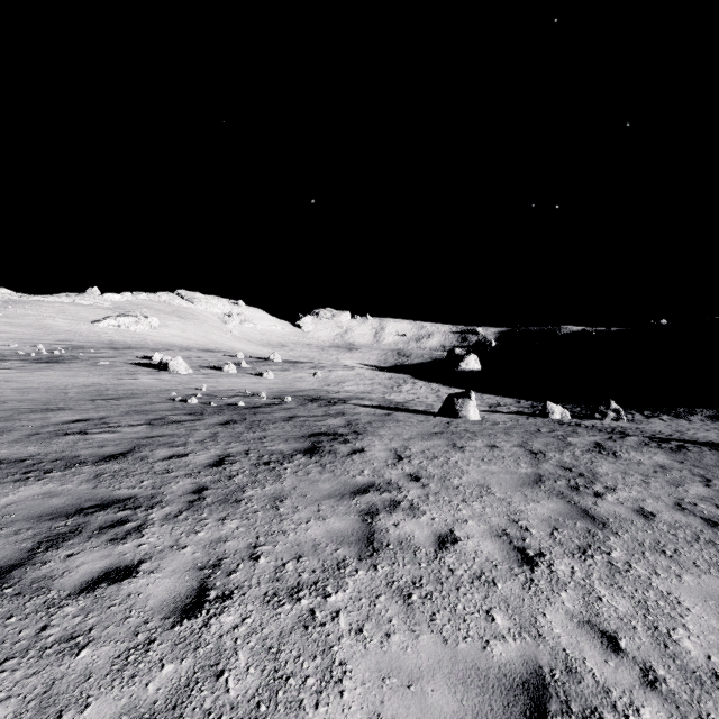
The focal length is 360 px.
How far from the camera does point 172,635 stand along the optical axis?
3.18 meters

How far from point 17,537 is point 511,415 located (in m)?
19.1

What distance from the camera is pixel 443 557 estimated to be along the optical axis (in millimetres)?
4715

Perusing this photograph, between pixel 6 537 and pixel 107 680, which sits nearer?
pixel 107 680

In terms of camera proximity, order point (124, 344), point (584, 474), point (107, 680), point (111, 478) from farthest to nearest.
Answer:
point (124, 344) > point (584, 474) > point (111, 478) > point (107, 680)

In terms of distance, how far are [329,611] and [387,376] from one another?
36.2 metres

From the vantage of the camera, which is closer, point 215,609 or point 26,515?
point 215,609

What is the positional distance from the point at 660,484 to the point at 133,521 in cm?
1033

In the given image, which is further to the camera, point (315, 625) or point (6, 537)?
point (6, 537)

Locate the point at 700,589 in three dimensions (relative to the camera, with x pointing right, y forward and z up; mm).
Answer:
(4235, 4465, -2853)

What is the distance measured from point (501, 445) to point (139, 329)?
6616 centimetres

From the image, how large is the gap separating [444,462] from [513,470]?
5.29 ft

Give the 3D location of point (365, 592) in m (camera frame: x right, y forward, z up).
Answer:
(0.07, 3.93, -2.55)

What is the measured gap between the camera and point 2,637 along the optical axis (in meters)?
3.02

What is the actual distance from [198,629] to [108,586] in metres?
1.21

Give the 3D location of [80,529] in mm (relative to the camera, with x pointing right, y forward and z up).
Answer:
(-3655, 4707, -2228)

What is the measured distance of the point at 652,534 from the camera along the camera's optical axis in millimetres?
5758

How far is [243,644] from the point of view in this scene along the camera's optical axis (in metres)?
3.15

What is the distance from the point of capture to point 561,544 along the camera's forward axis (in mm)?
5316

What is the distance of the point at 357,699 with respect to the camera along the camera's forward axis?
2.76m

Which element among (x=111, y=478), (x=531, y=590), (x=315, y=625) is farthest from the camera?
(x=111, y=478)

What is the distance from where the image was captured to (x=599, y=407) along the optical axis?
19625 millimetres

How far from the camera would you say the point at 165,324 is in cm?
7338
